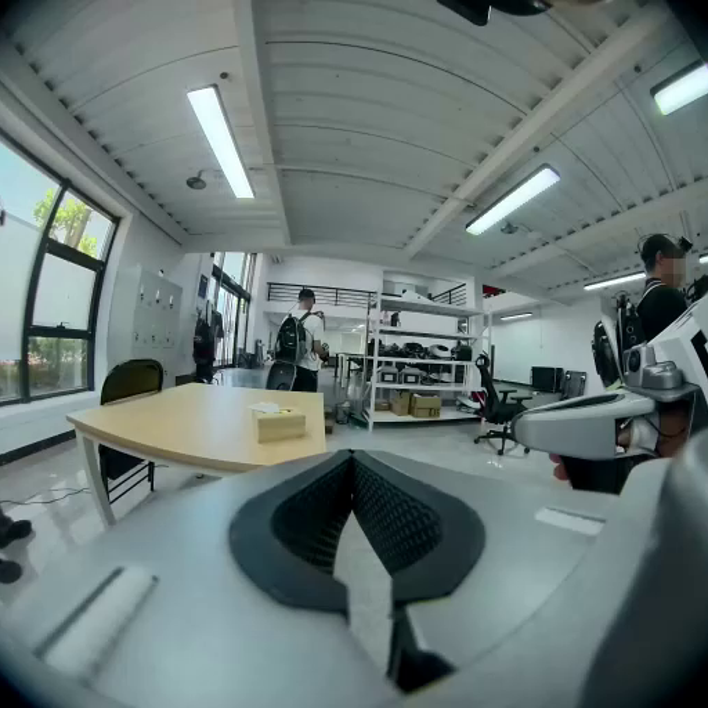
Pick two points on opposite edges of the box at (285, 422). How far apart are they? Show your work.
Real span ≈ 15.6 cm
Opposite edges: (256, 427), (304, 420)
Span in the image = √((304 - 256)² + (427 - 420)²) = 49 px
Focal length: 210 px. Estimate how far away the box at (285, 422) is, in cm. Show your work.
Distance = focal length × real span / span in the image = 210 × 15.6 / 49 = 66.9 cm
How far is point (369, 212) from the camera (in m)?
2.368
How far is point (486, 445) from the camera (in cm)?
221.2
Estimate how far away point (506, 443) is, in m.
2.228
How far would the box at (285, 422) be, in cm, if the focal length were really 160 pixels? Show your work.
Distance = focal length × real span / span in the image = 160 × 15.6 / 49 = 50.9 cm
